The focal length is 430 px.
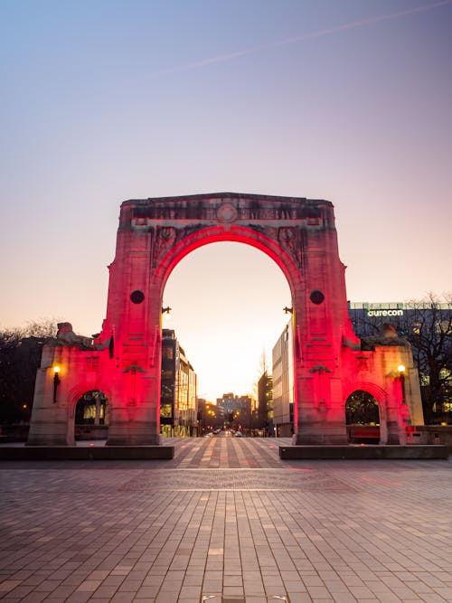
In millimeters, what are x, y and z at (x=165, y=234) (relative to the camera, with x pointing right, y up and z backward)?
(-3878, 4315, -28031)

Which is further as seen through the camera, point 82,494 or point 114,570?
point 82,494

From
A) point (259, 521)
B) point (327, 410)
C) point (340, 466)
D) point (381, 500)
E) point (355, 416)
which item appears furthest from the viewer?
point (355, 416)

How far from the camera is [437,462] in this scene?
19.8m

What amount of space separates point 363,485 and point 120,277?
1924 centimetres

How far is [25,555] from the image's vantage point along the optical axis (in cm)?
655

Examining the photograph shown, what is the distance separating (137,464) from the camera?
1933 cm

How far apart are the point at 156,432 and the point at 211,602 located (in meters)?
21.2

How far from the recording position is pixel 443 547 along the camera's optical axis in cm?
691

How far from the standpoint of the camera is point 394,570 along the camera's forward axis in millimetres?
5906

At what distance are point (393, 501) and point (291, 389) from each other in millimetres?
50838

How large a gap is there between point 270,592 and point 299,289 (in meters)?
22.9

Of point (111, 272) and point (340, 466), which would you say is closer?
point (340, 466)

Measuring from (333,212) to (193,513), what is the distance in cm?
2320

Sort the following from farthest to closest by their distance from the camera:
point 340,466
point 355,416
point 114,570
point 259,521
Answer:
point 355,416
point 340,466
point 259,521
point 114,570

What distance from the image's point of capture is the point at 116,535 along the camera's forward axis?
766 cm

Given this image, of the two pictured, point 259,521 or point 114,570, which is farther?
point 259,521

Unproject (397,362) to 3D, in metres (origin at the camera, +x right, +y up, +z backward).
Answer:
(10.05, -3.60, -25.48)

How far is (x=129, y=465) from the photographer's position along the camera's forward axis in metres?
19.0

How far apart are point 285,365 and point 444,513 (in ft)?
208

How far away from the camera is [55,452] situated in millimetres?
20812

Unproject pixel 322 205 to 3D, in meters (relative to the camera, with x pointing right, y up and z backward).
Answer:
(6.30, 6.27, -28.44)

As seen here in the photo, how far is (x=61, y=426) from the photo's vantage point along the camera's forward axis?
80.4ft
